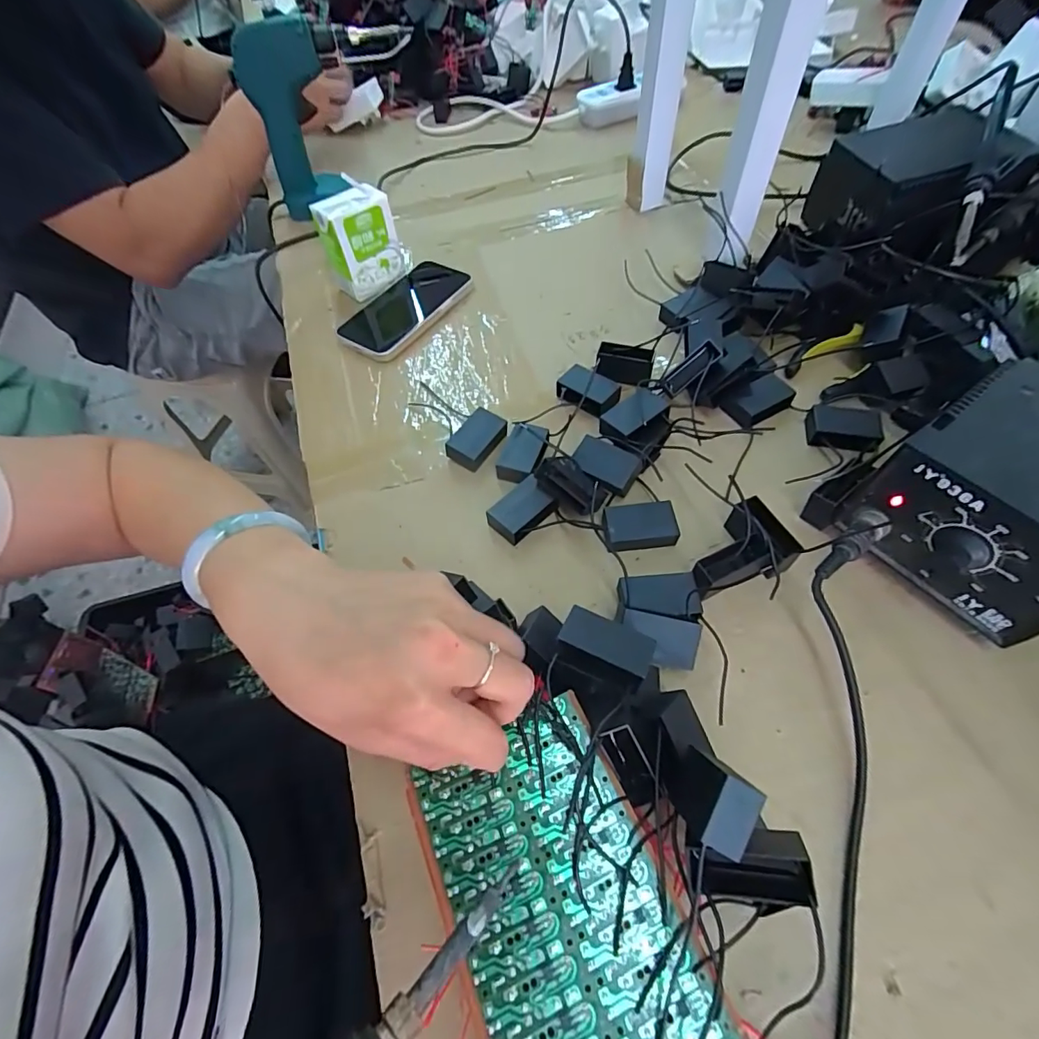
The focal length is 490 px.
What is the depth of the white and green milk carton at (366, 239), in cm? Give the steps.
Endpoints: (341, 176), (387, 288)
Physical size ≈ 12.3 cm
Apparent size = √((387 - 341)² + (288 - 176)²) = 121 px
Distance = focal length · physical size / apparent size = 490 · 12.3 / 121 = 49.8 cm
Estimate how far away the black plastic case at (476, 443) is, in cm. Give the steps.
Endpoints: (495, 414), (455, 462)
Physical size ≈ 5.1 cm
Apparent size = √((495 - 455)² + (462 - 414)²) = 62 px
Distance = focal length · physical size / apparent size = 490 · 5.1 / 62 = 40.3 cm
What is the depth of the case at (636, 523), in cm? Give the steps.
Endpoints: (602, 530), (677, 521)
Physical size ≈ 5.4 cm
Apparent size = √((677 - 602)² + (530 - 521)²) = 76 px
Distance = focal length · physical size / apparent size = 490 · 5.4 / 76 = 34.8 cm
